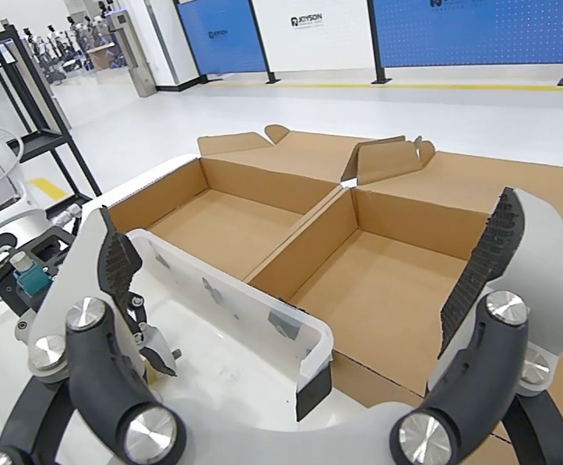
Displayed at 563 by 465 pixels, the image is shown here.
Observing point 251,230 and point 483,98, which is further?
point 483,98

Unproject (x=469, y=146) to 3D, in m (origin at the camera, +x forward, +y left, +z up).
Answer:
(1.896, -0.993, 0.456)

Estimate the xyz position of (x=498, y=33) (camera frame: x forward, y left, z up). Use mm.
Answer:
(2308, -1491, 1364)

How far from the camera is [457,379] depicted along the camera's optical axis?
0.228ft

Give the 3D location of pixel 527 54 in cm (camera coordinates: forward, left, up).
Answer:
(229.1, -168.3, 121.3)

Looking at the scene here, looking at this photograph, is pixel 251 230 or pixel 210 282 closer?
pixel 210 282

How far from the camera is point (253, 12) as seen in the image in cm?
338.6

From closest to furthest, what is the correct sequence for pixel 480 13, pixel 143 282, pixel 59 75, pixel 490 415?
pixel 490 415, pixel 143 282, pixel 480 13, pixel 59 75

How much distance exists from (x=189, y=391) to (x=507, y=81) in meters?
2.887

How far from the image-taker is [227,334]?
43.5 centimetres

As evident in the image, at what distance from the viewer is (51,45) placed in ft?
15.659

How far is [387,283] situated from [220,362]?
19.6 cm

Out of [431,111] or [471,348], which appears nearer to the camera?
[471,348]

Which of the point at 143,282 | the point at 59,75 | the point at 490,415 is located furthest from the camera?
the point at 59,75

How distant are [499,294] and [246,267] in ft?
1.487

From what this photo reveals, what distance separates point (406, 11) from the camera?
8.432 ft

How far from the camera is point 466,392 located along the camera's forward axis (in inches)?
2.65

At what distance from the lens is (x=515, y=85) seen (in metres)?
2.313

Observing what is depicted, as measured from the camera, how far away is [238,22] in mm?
3549

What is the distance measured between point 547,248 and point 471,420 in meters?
0.040

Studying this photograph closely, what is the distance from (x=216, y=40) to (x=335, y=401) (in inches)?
167.30

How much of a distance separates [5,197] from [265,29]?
11.993ft

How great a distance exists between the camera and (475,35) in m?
2.399
